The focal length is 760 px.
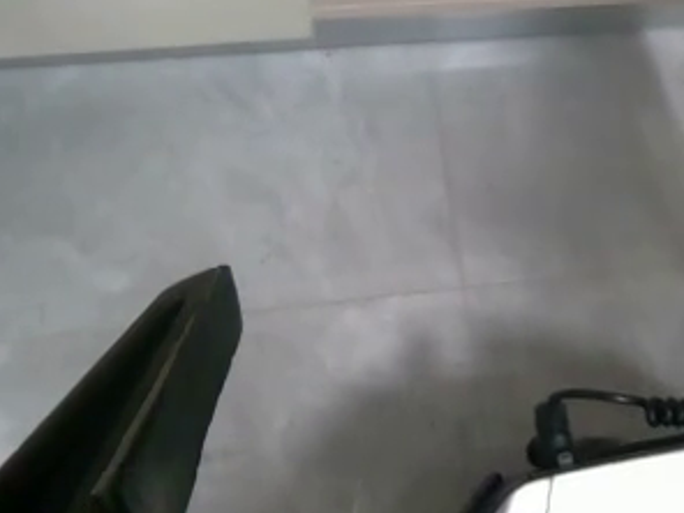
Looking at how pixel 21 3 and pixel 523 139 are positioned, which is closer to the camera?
pixel 21 3

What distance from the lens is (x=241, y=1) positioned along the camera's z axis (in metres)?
0.663

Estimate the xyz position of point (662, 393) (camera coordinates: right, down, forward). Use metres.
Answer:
(0.334, 0.143, 0.744)

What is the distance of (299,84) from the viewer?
81.3cm

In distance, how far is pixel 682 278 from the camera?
773mm

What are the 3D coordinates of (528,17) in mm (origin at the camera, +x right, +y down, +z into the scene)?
(181, -232, 736)

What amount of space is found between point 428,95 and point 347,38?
0.328 ft

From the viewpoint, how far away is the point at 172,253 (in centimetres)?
77.5

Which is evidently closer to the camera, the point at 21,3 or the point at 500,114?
the point at 21,3

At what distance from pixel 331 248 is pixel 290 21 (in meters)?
0.216

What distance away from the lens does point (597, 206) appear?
79.0 centimetres

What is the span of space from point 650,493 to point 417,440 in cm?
28.9

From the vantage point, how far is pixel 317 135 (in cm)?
80.3

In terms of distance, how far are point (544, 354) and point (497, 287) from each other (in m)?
0.084

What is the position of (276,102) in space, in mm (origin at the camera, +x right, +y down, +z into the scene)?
(-63, -155, 809)

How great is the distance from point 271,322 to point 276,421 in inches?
3.81

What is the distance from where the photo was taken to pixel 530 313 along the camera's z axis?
76.3cm

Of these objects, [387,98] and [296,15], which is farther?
[387,98]

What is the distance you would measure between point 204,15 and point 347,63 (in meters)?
0.186

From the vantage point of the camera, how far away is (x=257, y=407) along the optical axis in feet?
2.428

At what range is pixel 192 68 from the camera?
0.816 m
